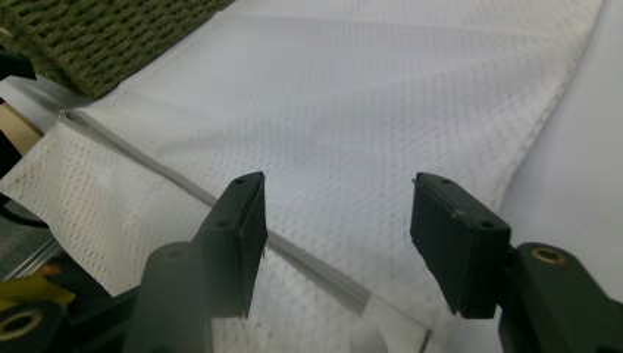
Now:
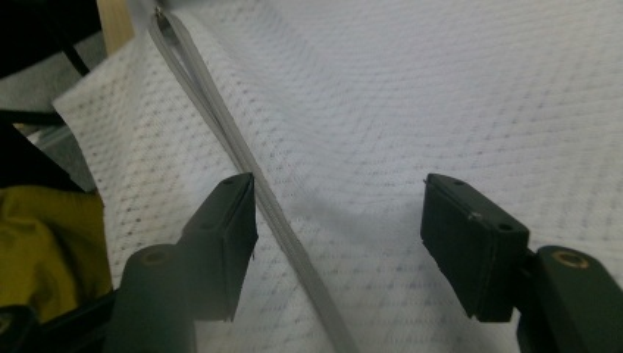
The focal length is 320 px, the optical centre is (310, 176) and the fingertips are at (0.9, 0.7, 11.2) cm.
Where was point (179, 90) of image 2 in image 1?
[96, 145]
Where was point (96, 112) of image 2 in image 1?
[30, 180]
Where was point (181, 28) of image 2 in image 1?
[84, 115]
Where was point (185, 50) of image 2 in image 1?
[93, 126]
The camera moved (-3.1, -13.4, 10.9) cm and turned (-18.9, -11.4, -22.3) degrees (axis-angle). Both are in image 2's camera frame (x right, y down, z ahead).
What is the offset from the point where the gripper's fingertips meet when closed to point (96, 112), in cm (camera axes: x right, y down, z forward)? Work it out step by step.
Same point in image 1: (30, 180)
Lens distortion: small
With the camera's turn undone = (30, 180) rotated by (18.9, 11.4, 22.3) degrees = (142, -13)
Parallax in y = -13 - 112 = -125 px
Pixels from centre = -13 - 176 = -189 px
Depth = (focal length · move down - pixels from centre · move ahead) / parallax = (320 · (-13.4) - (-189) · 10.9) / (-125) = (-4288 - (-2060.1)) / (-125) = -2227.9 / (-125) = 17.8 cm
Right of the camera ≈ -12.1 cm
Down from the camera ≈ -3.6 cm
Offset = (right, down, depth) - fingertips = (-12.1, -3.6, 17.8) - (0.9, 0.7, 11.2) = (-13.0, -4.3, 6.6) cm
Between the fingers? no
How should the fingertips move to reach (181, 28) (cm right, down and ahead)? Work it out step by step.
Same point in image 1: (84, 115)
Lens distortion: small
With the camera's turn undone = (84, 115) rotated by (18.9, 11.4, 22.3) degrees = (201, -69)
Parallax in y = -69 - 28 = -97 px
Pixels from centre = -69 - 176 = -245 px
Depth = (focal length · move down - pixels from centre · move ahead) / parallax = (320 · (-13.4) - (-245) · 10.9) / (-97) = (-4288 - (-2670.5)) / (-97) = -1617.5 / (-97) = 16.7 cm
Right of the camera = (x - centre x) · depth / focal length = (181 - 310) · 16.7 / 320 = -6.7 cm
Down from the camera = (y - centre y) · depth / focal length = (28 - 176) · 16.7 / 320 = -7.7 cm
Offset = (right, down, depth) - fingertips = (-6.7, -7.7, 16.7) - (0.9, 0.7, 11.2) = (-7.6, -8.4, 5.5) cm
Between the fingers? no
